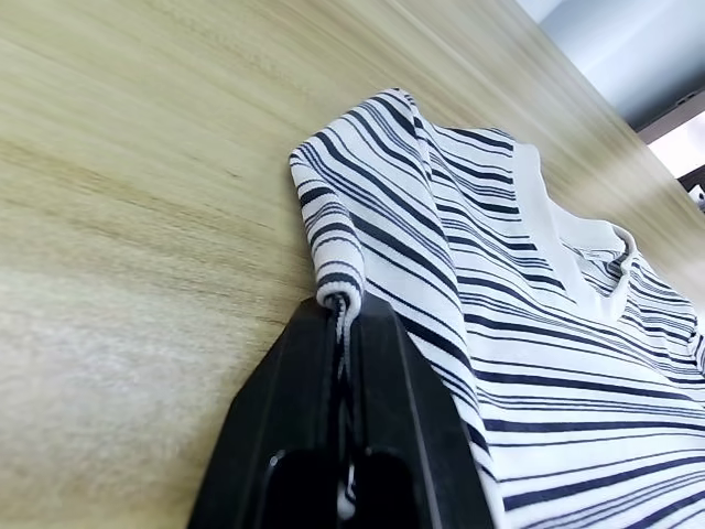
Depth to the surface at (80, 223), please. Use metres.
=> 0.077
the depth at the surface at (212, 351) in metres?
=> 0.082
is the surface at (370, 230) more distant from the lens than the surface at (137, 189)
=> yes
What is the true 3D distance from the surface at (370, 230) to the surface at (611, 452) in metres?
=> 0.132
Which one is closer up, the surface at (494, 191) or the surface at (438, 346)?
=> surface at (438, 346)
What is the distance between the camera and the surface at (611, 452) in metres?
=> 0.133
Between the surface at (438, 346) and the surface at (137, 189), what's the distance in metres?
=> 0.093
